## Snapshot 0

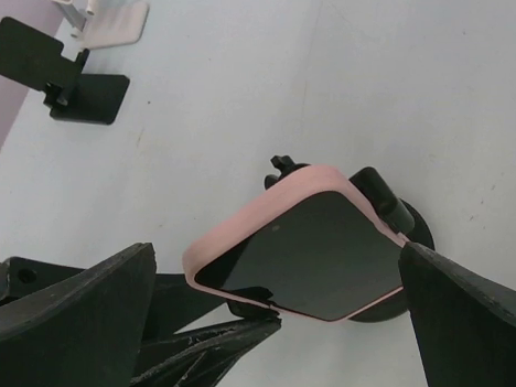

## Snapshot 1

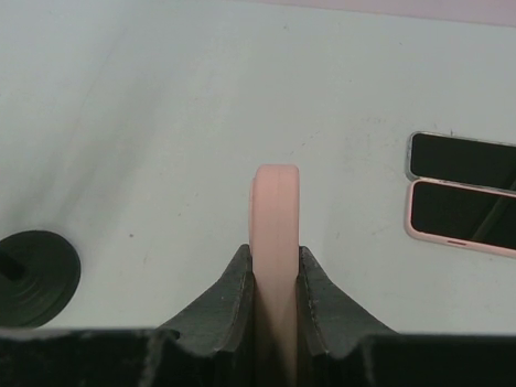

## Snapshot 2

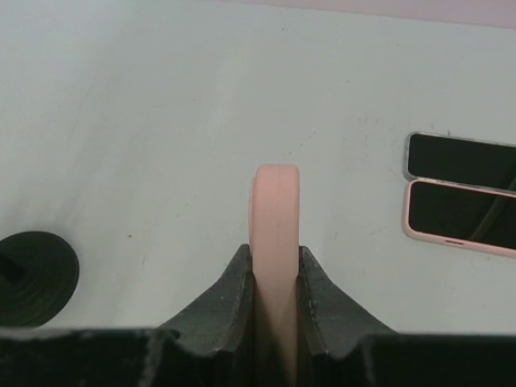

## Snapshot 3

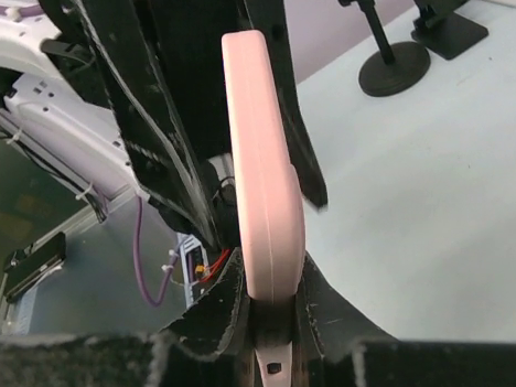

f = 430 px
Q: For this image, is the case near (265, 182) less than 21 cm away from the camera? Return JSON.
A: {"value": true}
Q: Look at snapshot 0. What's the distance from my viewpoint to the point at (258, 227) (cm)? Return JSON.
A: {"value_cm": 16.4}
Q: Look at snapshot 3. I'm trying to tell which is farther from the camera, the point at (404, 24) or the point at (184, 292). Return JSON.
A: {"value": "point at (404, 24)"}
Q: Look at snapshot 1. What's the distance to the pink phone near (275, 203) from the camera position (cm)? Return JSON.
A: {"value_cm": 11.5}
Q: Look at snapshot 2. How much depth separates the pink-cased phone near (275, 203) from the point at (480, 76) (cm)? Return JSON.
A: {"value_cm": 47.8}
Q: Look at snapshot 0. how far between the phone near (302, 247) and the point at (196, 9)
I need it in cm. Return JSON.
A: {"value_cm": 48.3}
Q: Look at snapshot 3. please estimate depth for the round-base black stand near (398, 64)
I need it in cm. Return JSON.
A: {"value_cm": 66.5}
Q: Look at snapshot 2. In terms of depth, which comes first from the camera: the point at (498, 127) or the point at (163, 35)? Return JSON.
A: {"value": "point at (498, 127)"}
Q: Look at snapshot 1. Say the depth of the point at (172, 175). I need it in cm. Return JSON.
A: {"value_cm": 52.8}
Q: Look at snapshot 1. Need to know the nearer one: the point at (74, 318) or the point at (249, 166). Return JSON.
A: {"value": "point at (74, 318)"}
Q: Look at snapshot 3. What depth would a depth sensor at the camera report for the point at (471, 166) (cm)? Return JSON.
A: {"value_cm": 48.9}
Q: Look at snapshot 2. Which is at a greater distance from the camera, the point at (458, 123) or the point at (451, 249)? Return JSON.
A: {"value": "point at (458, 123)"}
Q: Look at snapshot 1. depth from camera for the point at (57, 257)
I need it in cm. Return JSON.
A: {"value_cm": 46.2}
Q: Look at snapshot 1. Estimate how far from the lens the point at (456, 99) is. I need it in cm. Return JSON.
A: {"value_cm": 56.7}
